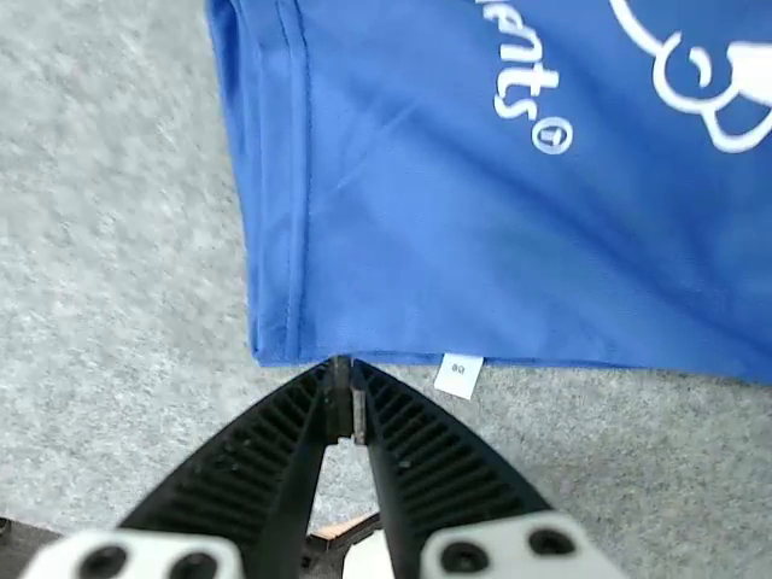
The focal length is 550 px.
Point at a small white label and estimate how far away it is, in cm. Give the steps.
Pixel: (458, 374)
Edges: (451, 393), (464, 355)
Size in pixels = sqrt((464 - 451)^2 + (393 - 355)^2) = 40 px
Physical size ≈ 1.6 cm
Distance = focal length * physical size / size in pixels = 550 * 1.6 / 40 = 22.0 cm
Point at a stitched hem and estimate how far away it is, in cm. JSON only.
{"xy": [270, 181], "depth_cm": 19.6}
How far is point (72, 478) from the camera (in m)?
0.241
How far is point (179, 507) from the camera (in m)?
0.084
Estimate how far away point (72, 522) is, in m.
0.247
